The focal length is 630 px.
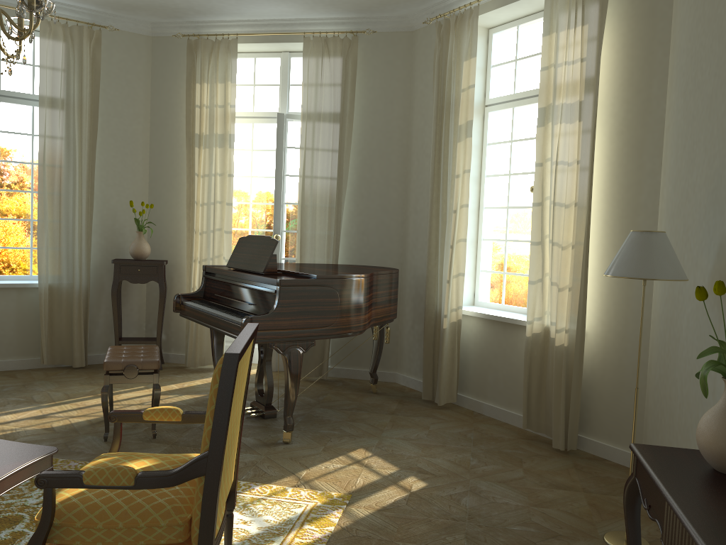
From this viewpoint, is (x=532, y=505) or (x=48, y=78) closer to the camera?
(x=532, y=505)

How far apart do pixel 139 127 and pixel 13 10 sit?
4.96 ft

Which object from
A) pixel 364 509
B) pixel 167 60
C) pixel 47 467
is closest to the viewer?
pixel 47 467

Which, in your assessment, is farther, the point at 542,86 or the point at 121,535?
the point at 542,86

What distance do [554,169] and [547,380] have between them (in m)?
1.54

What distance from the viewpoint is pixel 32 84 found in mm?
6397

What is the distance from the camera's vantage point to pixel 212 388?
2023 mm

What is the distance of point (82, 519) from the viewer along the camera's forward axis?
201 cm

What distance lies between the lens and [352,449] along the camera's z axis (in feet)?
14.2

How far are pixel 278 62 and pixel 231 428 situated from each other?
5369mm

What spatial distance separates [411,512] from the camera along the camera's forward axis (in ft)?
11.1

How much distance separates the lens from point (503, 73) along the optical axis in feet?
18.4

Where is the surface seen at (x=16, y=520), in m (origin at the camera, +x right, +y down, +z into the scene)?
(-1.70, 1.21, 3.08)

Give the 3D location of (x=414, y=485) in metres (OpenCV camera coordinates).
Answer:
(0.31, 1.27, 3.75)

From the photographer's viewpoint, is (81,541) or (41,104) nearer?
(81,541)

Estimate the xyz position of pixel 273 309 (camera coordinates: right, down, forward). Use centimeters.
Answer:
(-60, 25, 422)

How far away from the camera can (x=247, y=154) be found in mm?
6902

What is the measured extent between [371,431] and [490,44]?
3.59m

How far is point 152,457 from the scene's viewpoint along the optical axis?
244 centimetres

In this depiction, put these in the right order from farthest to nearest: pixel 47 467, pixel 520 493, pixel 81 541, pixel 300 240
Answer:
pixel 300 240 → pixel 520 493 → pixel 47 467 → pixel 81 541

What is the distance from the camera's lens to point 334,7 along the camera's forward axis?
5924 mm

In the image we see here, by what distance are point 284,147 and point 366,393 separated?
265 cm

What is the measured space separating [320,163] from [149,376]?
2.83m
